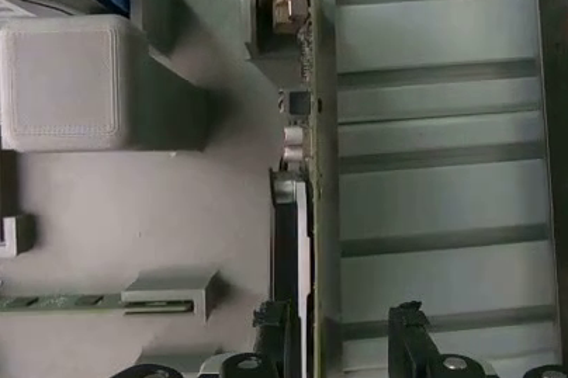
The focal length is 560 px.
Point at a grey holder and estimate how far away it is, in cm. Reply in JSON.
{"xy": [85, 87], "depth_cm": 11.5}
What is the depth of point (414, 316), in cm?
14.3
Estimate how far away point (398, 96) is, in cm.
26.3
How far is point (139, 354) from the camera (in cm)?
25.6
